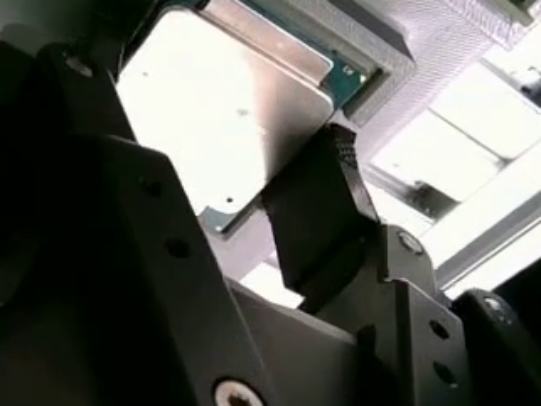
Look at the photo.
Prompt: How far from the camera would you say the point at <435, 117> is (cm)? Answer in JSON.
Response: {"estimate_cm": 17.8}

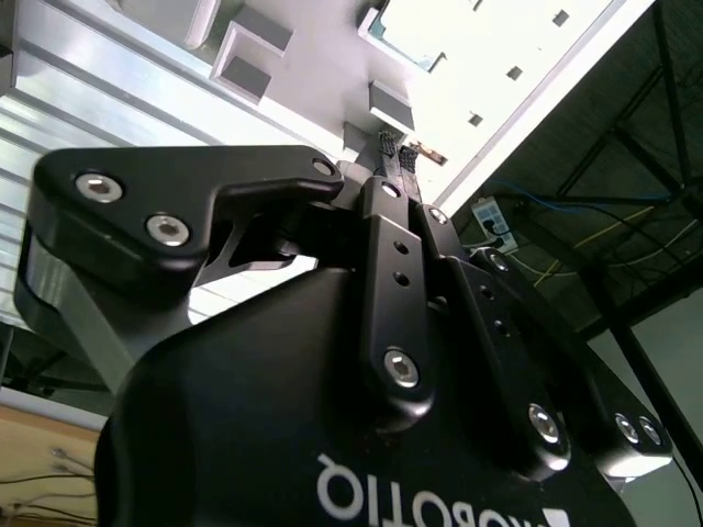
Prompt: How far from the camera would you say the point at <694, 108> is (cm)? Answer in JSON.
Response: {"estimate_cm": 104.5}

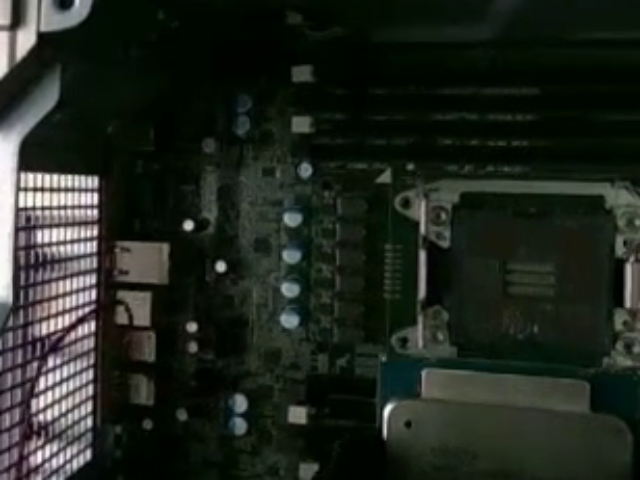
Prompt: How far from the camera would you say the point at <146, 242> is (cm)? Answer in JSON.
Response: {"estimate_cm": 32.0}

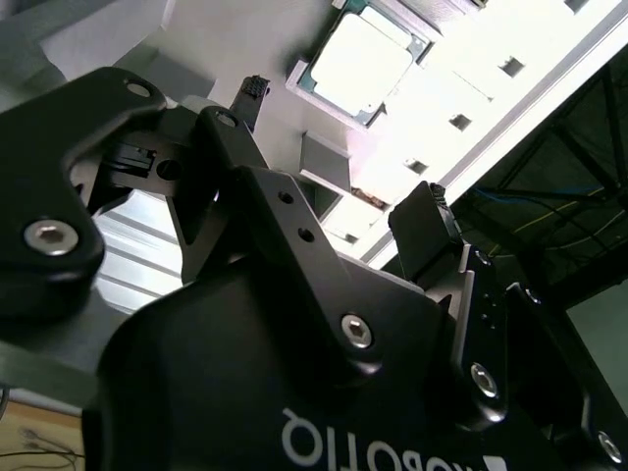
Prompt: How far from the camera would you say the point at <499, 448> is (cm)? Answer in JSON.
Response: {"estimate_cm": 7.7}

